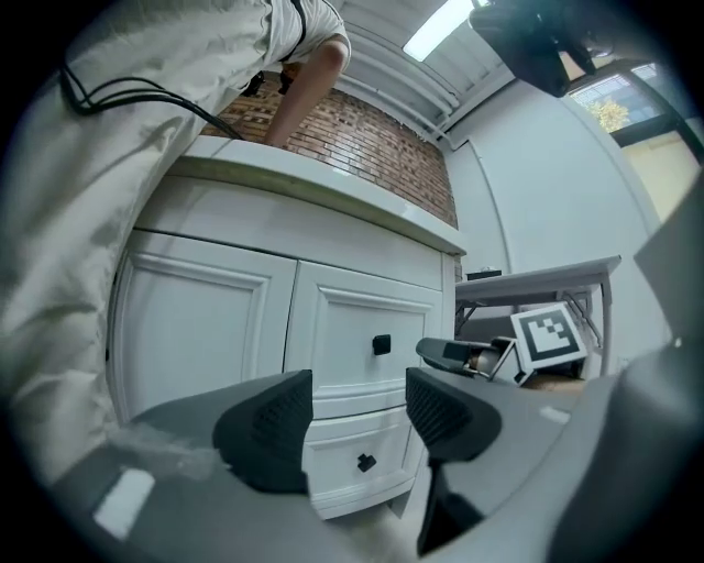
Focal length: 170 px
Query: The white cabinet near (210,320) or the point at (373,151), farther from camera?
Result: For the white cabinet near (210,320) versus the point at (373,151), the deeper object is the point at (373,151).
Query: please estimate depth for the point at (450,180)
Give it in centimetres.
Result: Seen from the camera, the point at (450,180) lies at a depth of 142.2 centimetres.
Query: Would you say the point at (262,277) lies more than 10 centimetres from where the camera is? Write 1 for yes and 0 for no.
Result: 1
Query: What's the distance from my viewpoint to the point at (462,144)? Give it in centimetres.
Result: Relative to the camera, the point at (462,144) sits at a depth of 126.8 centimetres.
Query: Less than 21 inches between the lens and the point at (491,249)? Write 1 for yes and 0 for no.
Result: 0
